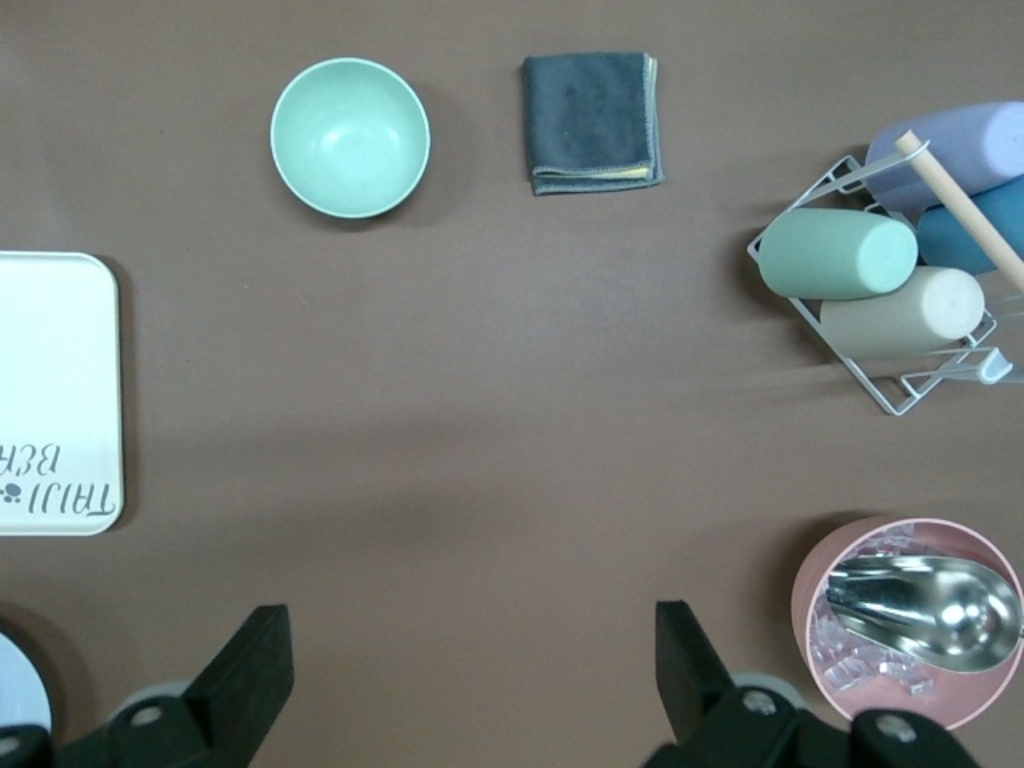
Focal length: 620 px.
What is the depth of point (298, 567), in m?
0.603
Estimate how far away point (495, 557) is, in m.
0.609
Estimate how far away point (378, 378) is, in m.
0.594
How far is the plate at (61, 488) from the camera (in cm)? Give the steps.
True size ≈ 26.5 cm
Edges: (61, 253), (61, 533)
Size in pixels = 533 - 253 = 280 px
Depth = focal length * true size / size in pixels = 620 * 26.5 / 280 = 58.7 cm
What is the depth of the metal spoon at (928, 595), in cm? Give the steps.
True size ≈ 9.4 cm
Edges: (913, 657), (938, 557)
Size in pixels = sqrt((938 - 913)^2 + (657 - 557)^2) = 103 px
Depth = focal length * true size / size in pixels = 620 * 9.4 / 103 = 56.6 cm
